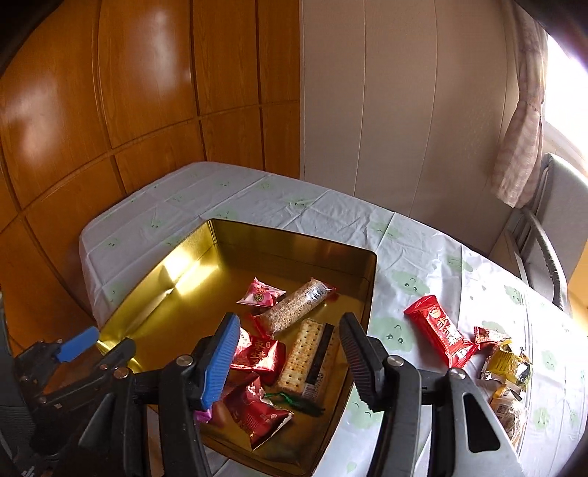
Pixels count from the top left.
> How far into the scene is the spot at pixel 464,263, counting from the camera in cm?
About 33.0 cm
> Pick the farther one: the spot at pixel 107,266 or the spot at pixel 168,422.
The spot at pixel 107,266
> I want to know how far the spot at pixel 316,117 is from the camera. In cm, please.
About 121.7 cm
> How much distance separates the camera from the spot at pixel 310,379 in cm?
About 19.4 cm
> Give me the range from the camera to the spot at pixel 444,189. In cm, please.
About 100.4 cm
